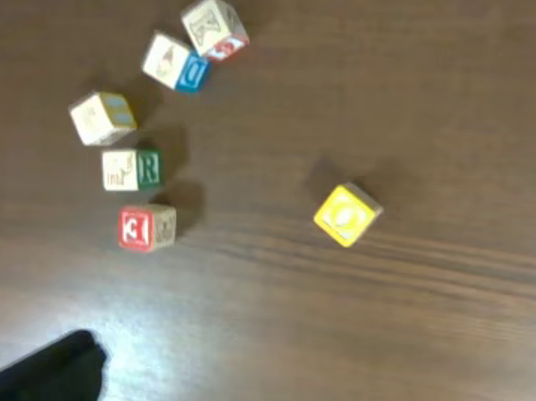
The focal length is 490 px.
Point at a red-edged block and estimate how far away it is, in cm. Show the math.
Pixel: (145, 221)
Opposite edges: (118, 228), (175, 228)
Size in the image = 175 - 118 = 57 px
Actual size: about 4.1 cm
Depth = focal length * actual size / size in the image = 490 * 4.1 / 57 = 35.2 cm
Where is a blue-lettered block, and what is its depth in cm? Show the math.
Pixel: (175, 64)
Opposite edges: (166, 84), (185, 46)
Size in the image = sqrt((185 - 166)^2 + (84 - 46)^2) = 42 px
Actual size: about 3.1 cm
Depth = focal length * actual size / size in the image = 490 * 3.1 / 42 = 36.2 cm
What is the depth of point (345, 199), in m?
0.313
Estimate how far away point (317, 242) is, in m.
0.353
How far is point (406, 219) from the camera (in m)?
0.333
